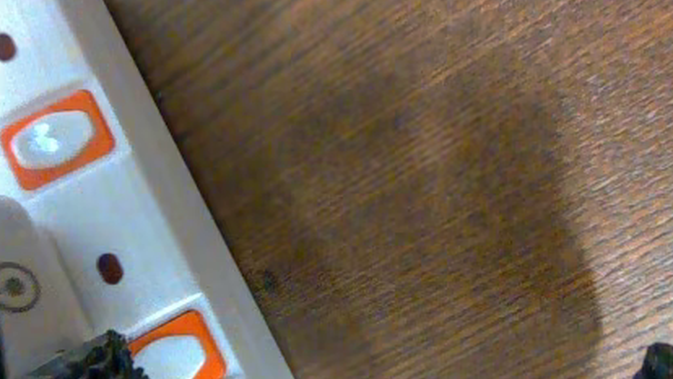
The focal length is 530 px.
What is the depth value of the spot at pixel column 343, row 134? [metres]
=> 0.125 metres
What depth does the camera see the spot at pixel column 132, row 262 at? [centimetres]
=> 11.5 centimetres
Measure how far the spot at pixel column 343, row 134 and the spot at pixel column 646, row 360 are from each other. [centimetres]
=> 7.7 centimetres
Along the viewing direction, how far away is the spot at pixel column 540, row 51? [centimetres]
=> 10.9 centimetres
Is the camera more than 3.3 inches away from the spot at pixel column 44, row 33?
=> Yes
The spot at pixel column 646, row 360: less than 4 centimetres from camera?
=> No
